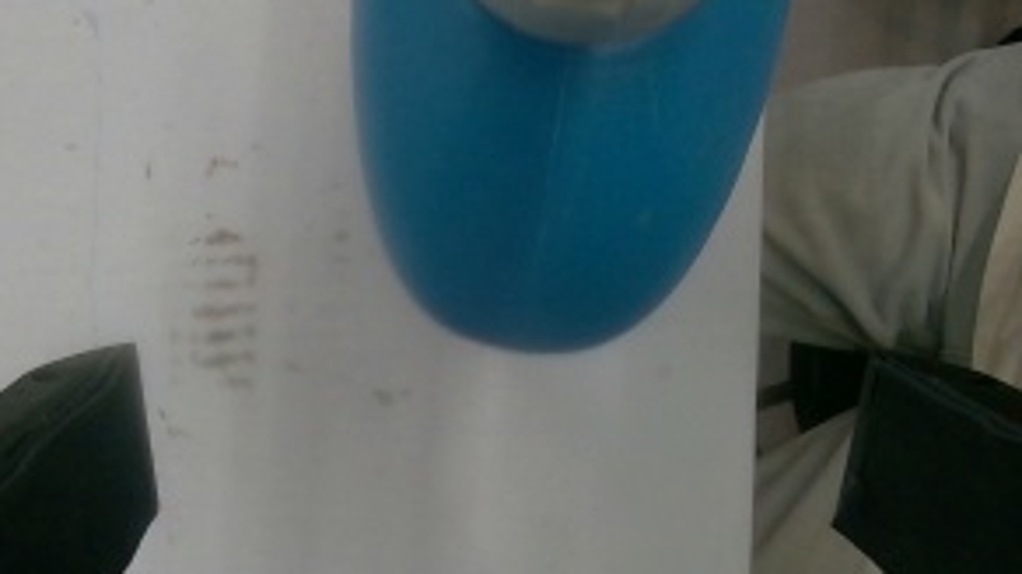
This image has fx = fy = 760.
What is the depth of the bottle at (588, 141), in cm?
9.4
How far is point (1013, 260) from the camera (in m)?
0.416
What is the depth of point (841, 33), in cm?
96.3
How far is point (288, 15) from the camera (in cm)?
34.7
